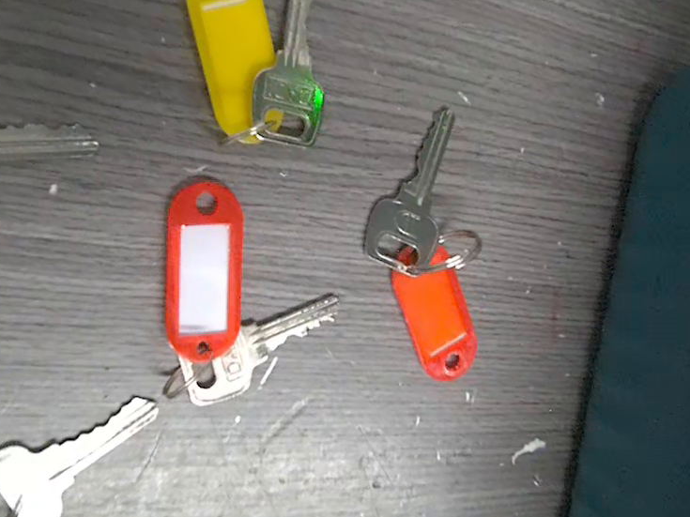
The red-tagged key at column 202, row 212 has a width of 2.2 cm.
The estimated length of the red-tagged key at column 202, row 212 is 5.0 cm.
